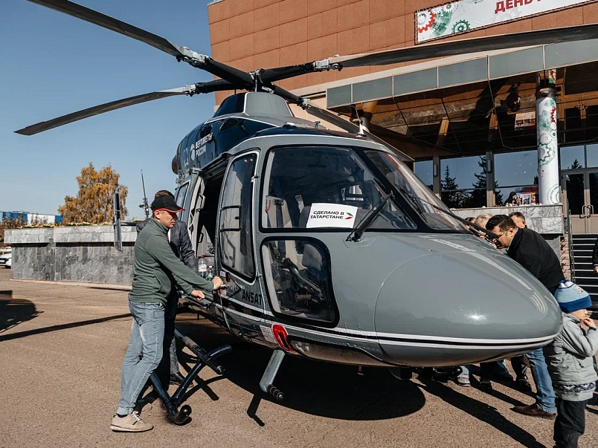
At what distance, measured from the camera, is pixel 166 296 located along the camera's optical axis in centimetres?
401

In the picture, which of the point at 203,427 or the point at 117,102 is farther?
the point at 117,102

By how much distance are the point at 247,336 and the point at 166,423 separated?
3.32 feet

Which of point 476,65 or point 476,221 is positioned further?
point 476,65

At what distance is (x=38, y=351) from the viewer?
6.31 m

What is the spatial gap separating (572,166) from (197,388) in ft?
57.9

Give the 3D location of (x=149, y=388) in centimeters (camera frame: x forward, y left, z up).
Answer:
(484, 159, -175)

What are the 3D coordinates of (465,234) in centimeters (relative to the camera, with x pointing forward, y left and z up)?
(363, -130, -8)

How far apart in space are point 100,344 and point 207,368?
218cm

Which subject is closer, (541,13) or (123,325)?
(123,325)

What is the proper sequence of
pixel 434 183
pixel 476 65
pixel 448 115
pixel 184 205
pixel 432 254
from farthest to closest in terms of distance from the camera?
pixel 434 183 → pixel 448 115 → pixel 476 65 → pixel 184 205 → pixel 432 254

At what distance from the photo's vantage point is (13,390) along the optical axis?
4.71 metres

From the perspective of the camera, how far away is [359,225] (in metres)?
3.30

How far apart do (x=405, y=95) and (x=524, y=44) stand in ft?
36.5

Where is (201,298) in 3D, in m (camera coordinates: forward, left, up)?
(3.88, 0.83, -0.63)

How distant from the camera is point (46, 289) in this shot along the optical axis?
1442 cm

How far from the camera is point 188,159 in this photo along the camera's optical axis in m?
6.70

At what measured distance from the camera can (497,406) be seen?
4.39 metres

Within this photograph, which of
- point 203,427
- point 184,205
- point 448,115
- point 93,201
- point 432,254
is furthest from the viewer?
point 93,201

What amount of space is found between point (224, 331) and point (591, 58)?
11661mm

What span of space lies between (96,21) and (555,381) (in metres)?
5.08

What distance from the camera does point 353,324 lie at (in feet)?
9.98

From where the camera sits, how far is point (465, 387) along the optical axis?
4958mm
